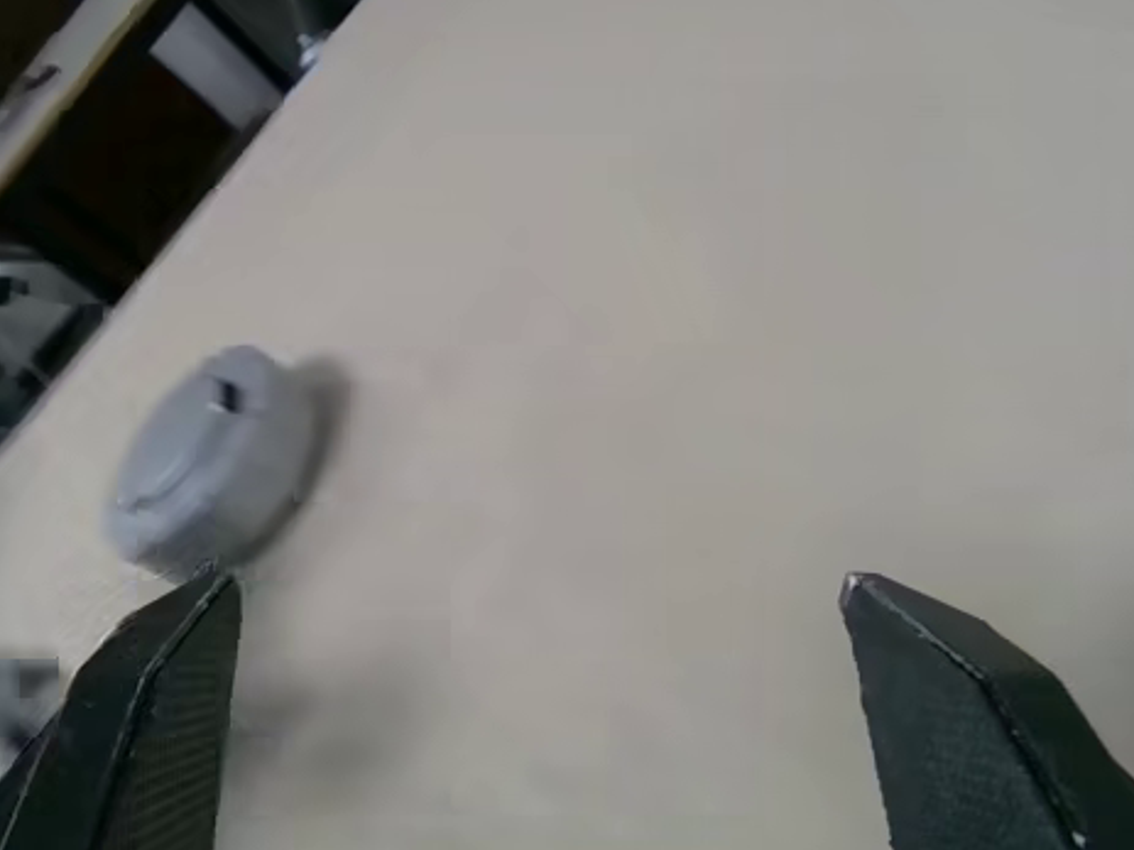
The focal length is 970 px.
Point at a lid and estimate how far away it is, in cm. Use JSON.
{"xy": [214, 456], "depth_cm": 33.0}
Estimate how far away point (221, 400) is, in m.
0.343
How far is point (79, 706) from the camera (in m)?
0.077
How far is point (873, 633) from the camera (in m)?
0.098
